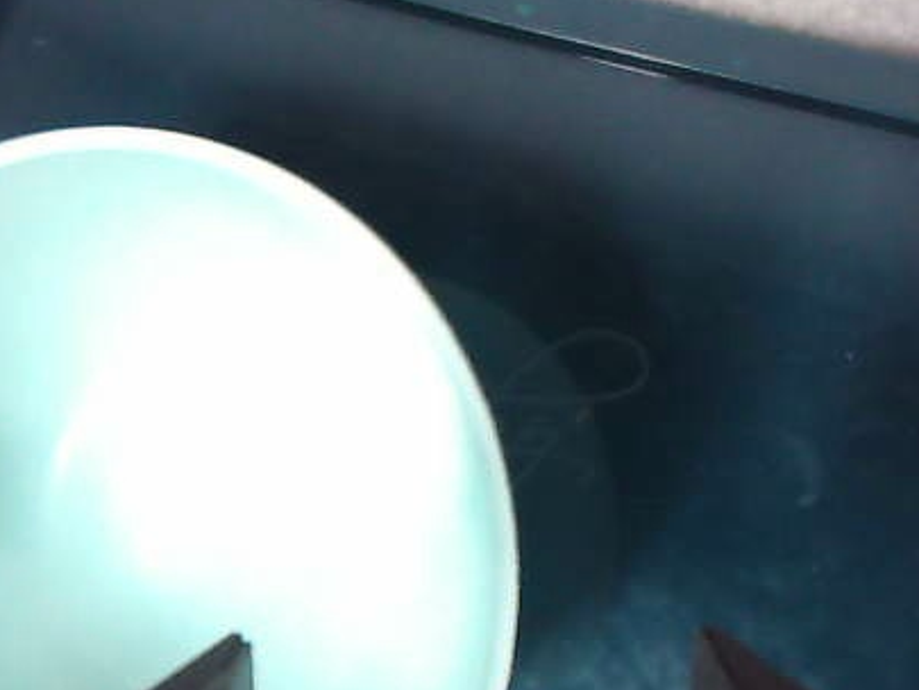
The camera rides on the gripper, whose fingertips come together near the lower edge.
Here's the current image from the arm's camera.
how far left right up down to get on the dark tray seen at column 858, row 446
Answer in a sentence.
The offset is 0.065 meters right and 0.006 meters up.
Along the approach vector, what's the offset from the TCP to the dark tray seen at column 858, row 446? Tell me briefly.
0.054 meters in the pointing direction.
